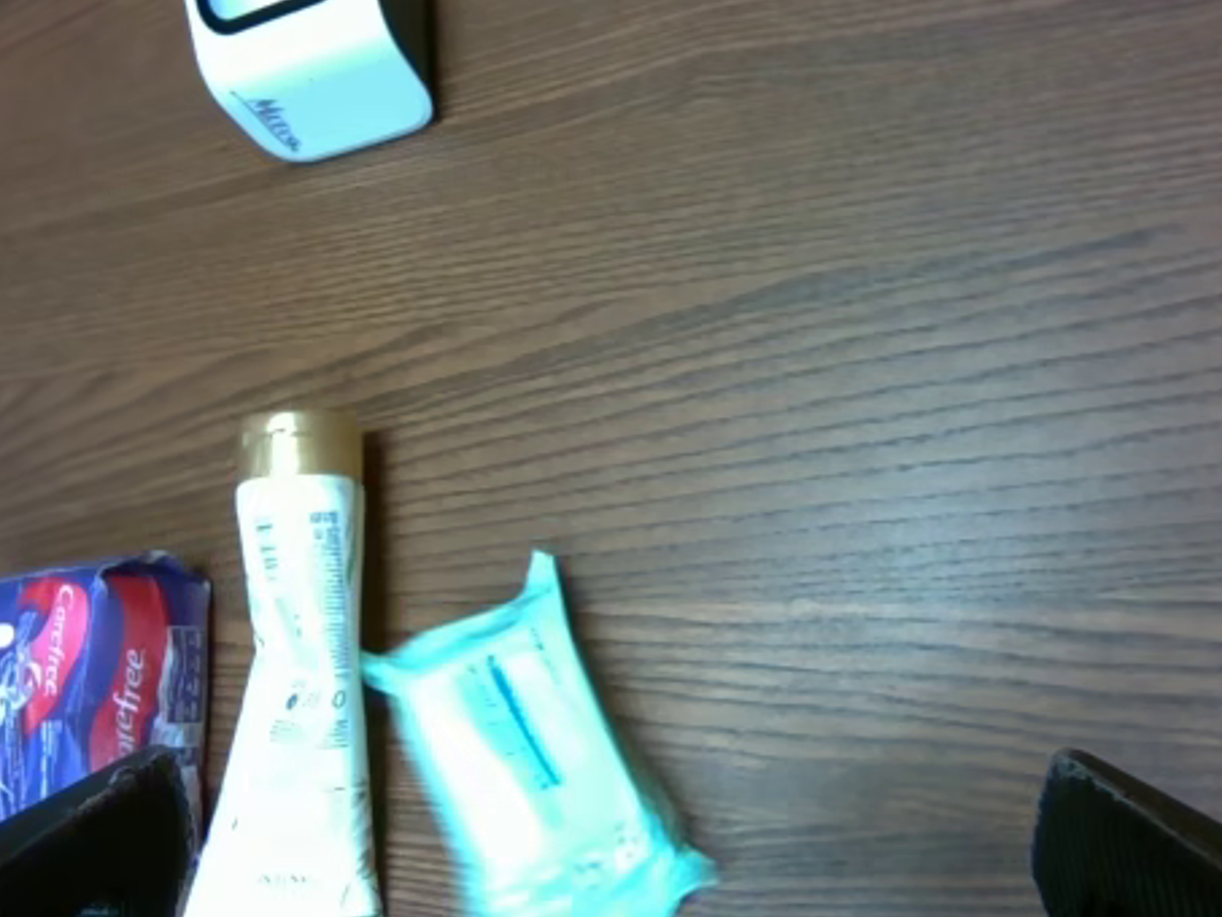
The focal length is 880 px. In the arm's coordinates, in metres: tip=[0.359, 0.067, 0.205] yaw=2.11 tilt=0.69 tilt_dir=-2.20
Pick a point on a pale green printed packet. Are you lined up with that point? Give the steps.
Pale green printed packet: pixel (581, 869)
Going straight down, the gripper lands at: (808, 702)
Offset right in the picture ≈ -0.071 m
Offset up in the picture ≈ -0.053 m
Picture right, in the arm's axes = (cos(yaw), sin(yaw)) = (cos(2.11), sin(2.11)) = (-0.513, 0.858)
Picture up, in the arm's axes = (-sin(yaw), cos(yaw)) = (-0.858, -0.513)
Move = offset right · picture right + offset up · picture up = -0.071 · (-0.513, 0.858) + (-0.053) · (-0.858, -0.513) = (0.082, -0.034) m
New position = tip + move = (0.359, 0.067) + (0.082, -0.034) = (0.441, 0.033) m
Length of the move = √(0.082² + (-0.034)²) = 0.089 m
Lined up (within 0.02 m)? 0.089 ≥ 0.02, so no
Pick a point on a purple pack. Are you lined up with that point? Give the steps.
Purple pack: pixel (55, 654)
Going straight down, the gripper lands at: (808, 702)
Offset right in the picture ≈ -0.272 m
Offset up in the picture ≈ 0.013 m
Picture right, in the arm's axes = (cos(yaw), sin(yaw)) = (cos(2.11), sin(2.11)) = (-0.513, 0.858)
Picture up, in the arm's axes = (-sin(yaw), cos(yaw)) = (-0.858, -0.513)
Move = offset right · picture right + offset up · picture up = -0.272 · (-0.513, 0.858) + 0.013 · (-0.858, -0.513) = (0.128, -0.240) m
New position = tip + move = (0.359, 0.067) + (0.128, -0.240) = (0.487, -0.173) m
Length of the move = √(0.128² + (-0.240)²) = 0.272 m
Lined up (within 0.02 m)? 0.272 ≥ 0.02, so no
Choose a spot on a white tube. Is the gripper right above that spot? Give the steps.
White tube: pixel (281, 910)
Going straight down, the gripper lands at: (808, 702)
Offset right in the picture ≈ -0.183 m
Offset up in the picture ≈ -0.076 m
Picture right, in the arm's axes = (cos(yaw), sin(yaw)) = (cos(2.11), sin(2.11)) = (-0.513, 0.858)
Picture up, in the arm's axes = (-sin(yaw), cos(yaw)) = (-0.858, -0.513)
Move = offset right · picture right + offset up · picture up = -0.183 · (-0.513, 0.858) + (-0.076) · (-0.858, -0.513) = (0.159, -0.118) m
New position = tip + move = (0.359, 0.067) + (0.159, -0.118) = (0.518, -0.051) m
Length of the move = √(0.159² + (-0.118)²) = 0.198 m
Lined up (within 0.02 m)? 0.198 ≥ 0.02, so no
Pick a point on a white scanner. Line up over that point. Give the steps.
White scanner: pixel (311, 60)
Going straight down, the gripper lands at: (808, 702)
Offset right in the picture ≈ -0.183 m
Offset up in the picture ≈ 0.249 m
Picture right, in the arm's axes = (cos(yaw), sin(yaw)) = (cos(2.11), sin(2.11)) = (-0.513, 0.858)
Picture up, in the arm's axes = (-sin(yaw), cos(yaw)) = (-0.858, -0.513)
Move = offset right · picture right + offset up · picture up = -0.183 · (-0.513, 0.858) + 0.249 · (-0.858, -0.513) = (-0.120, -0.285) m
New position = tip + move = (0.359, 0.067) + (-0.120, -0.285) = (0.239, -0.218) m
Length of the move = √((-0.120)² + (-0.285)²) = 0.309 m
Lined up to begin with (within 0.02 m)? 0.309 ≥ 0.02, so no
